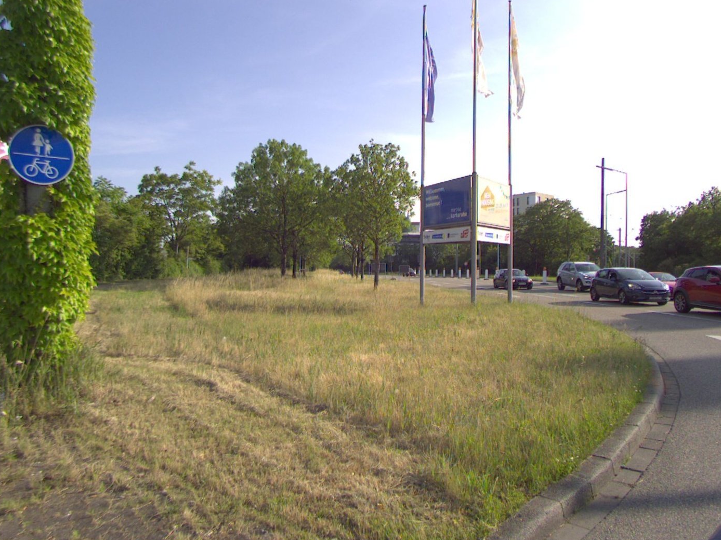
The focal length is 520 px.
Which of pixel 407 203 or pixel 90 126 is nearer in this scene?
pixel 90 126

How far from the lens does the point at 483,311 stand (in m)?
14.2

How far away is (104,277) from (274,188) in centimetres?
1431

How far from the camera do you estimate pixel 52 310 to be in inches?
571

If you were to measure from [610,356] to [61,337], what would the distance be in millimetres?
9054

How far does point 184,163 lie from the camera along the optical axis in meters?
53.5

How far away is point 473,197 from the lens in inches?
665

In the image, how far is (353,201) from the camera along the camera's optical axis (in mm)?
35879

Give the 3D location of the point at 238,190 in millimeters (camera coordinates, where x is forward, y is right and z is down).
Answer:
(36933, -8928, -5580)

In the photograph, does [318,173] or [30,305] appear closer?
[30,305]

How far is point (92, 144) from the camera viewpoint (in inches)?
222

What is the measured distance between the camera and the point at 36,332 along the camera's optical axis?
947 centimetres

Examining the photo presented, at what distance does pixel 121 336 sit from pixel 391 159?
1143 inches

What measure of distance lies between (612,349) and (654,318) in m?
8.72

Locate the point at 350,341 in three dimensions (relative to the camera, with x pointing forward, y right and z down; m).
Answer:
(8.71, -0.19, 1.17)

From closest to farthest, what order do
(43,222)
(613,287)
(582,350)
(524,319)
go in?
(582,350)
(524,319)
(613,287)
(43,222)

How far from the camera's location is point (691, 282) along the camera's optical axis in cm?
1729

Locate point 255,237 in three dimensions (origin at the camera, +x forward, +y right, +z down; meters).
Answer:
(42.89, -8.89, -2.67)

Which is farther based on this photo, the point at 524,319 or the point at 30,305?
the point at 30,305

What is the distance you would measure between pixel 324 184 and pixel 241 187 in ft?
19.9

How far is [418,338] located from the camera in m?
9.38

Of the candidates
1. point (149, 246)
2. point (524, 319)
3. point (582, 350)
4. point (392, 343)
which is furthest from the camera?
point (149, 246)

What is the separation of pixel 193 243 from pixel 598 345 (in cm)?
4892
